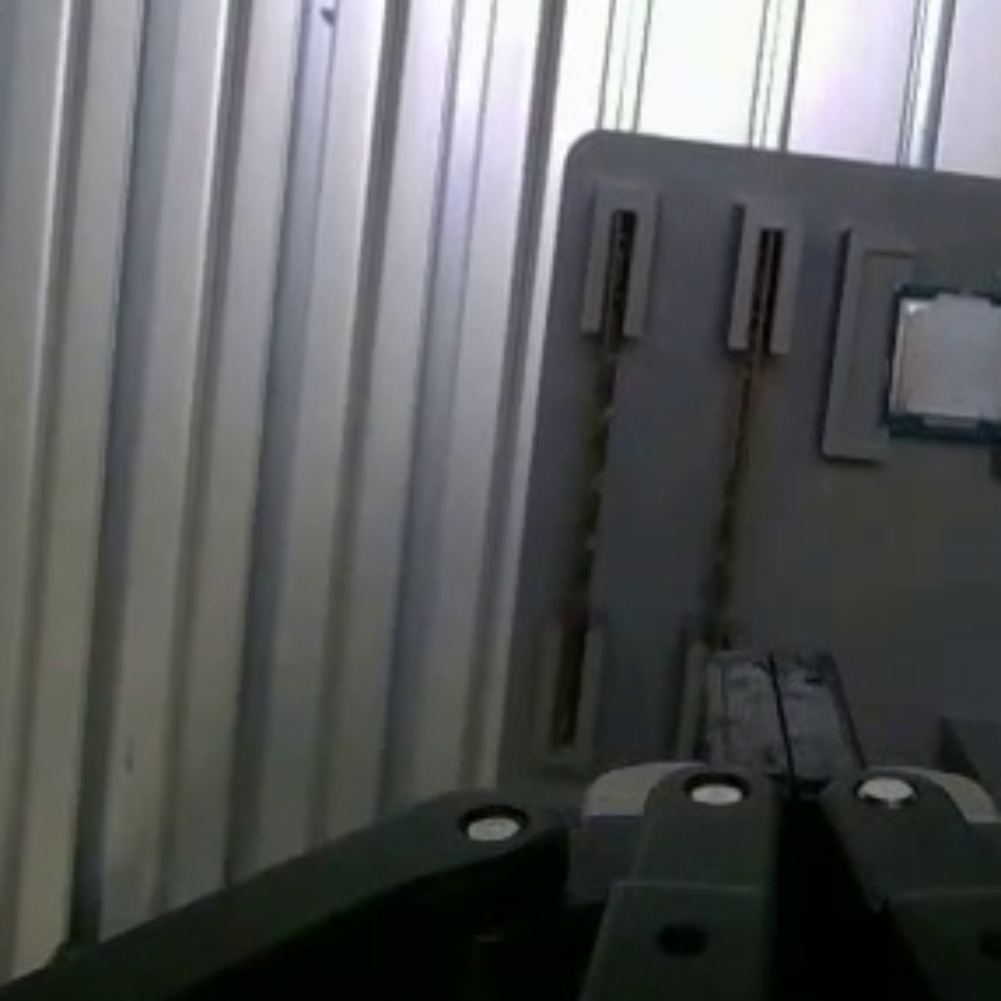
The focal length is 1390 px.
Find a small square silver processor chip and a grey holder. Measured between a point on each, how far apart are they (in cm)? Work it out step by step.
Small square silver processor chip: at (964, 362), depth ≈ 34.9 cm
Grey holder: at (946, 547), depth ≈ 36.5 cm
Gap across the image ≈ 4.9 cm
Depth gap = 36.5 - 34.9 = 1.6 cm
Straight-line distance = √(gap across the image² + depth gap²) = √(4.9² + 1.6²) = 5.2 cm
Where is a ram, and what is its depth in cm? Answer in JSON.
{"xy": [736, 467], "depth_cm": 35.7}
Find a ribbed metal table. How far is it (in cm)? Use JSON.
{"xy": [180, 159], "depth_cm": 35.5}
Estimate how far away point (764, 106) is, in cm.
36.0
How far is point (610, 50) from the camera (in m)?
0.357
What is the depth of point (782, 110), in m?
0.360
